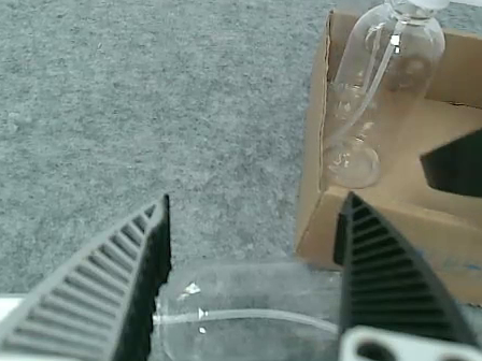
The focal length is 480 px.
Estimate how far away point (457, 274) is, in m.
0.212
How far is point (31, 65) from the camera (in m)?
0.320
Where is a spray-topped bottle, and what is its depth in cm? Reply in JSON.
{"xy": [394, 46], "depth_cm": 22.0}
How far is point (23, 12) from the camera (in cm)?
36.3
